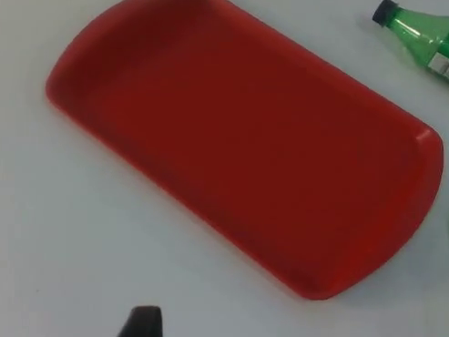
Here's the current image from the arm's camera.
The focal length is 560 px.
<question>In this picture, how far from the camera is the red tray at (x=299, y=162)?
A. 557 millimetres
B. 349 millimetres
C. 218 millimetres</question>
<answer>A</answer>
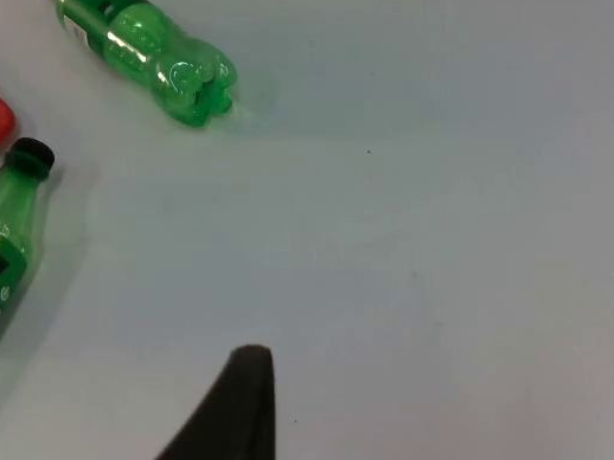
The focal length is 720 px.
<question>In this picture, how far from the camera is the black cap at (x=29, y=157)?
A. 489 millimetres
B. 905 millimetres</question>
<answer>A</answer>
